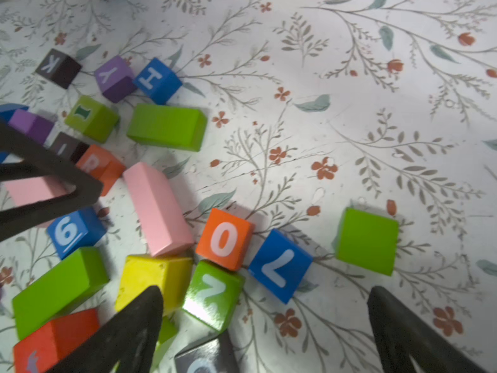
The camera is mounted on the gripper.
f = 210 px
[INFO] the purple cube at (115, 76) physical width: 3.2 centimeters
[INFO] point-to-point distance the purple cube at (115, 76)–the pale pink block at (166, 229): 15.3 centimeters
